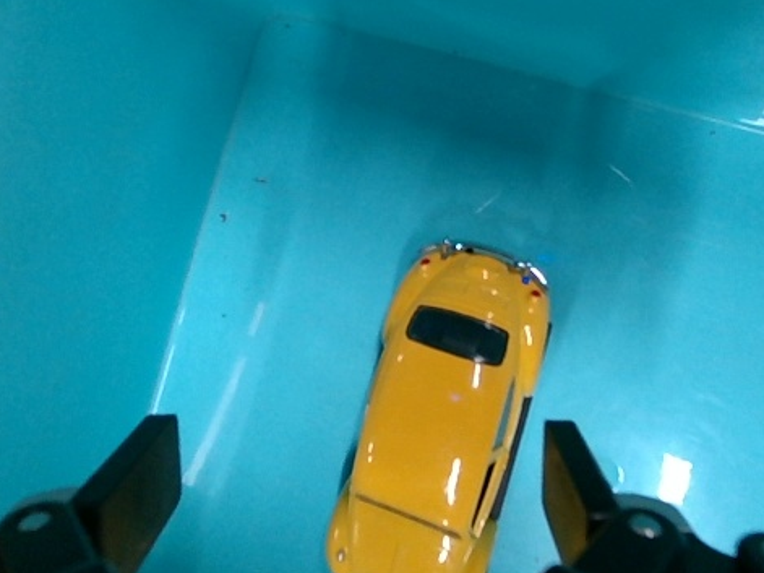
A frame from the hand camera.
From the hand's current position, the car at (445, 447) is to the right.
